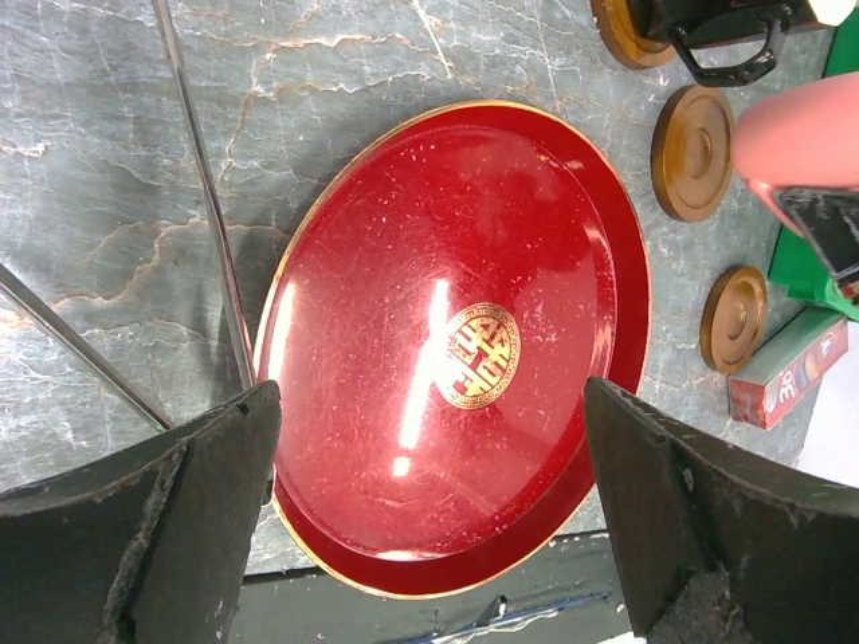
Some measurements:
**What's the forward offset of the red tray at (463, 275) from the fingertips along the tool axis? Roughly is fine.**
around 15 centimeters

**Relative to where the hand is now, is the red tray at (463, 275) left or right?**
right

